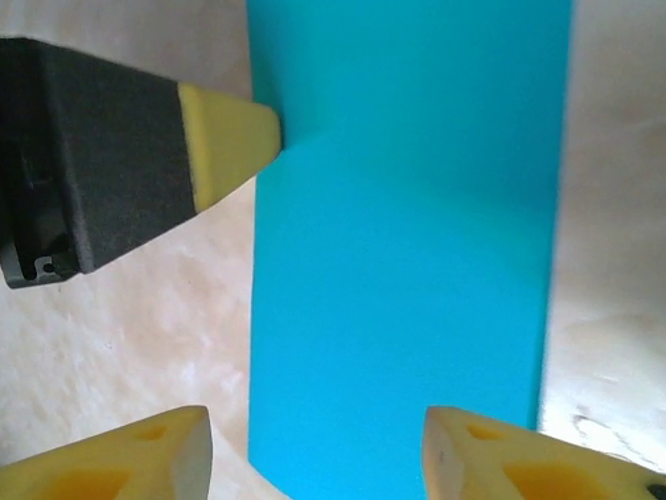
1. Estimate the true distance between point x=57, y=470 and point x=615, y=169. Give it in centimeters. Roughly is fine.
11 cm
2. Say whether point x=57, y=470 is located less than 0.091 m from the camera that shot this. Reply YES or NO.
YES
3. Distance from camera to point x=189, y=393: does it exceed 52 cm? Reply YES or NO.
NO
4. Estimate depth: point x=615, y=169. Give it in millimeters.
110 mm
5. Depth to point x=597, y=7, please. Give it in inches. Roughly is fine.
4 in
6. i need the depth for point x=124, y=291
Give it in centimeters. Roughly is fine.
25 cm
